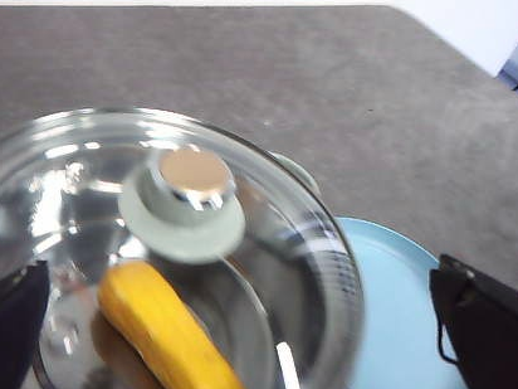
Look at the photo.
How far should the hand move laterally to line up with the corn at [175, 343]? Use m.
Left by 0.042 meters.
how far do the fingers have to go forward to get to the corn at [175, 343]
Use m.
0.174 meters.
you need to point at the corn at [175, 343] - up or down in your camera picture?
Down.
